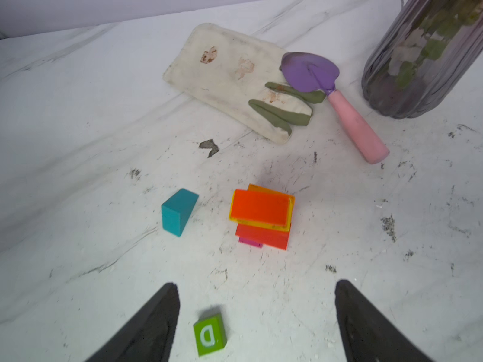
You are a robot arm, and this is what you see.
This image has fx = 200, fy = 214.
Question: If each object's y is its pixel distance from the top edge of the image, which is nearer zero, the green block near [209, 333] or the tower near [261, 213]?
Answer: the tower

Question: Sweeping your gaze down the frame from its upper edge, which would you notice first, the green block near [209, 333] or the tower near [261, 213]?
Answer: the tower

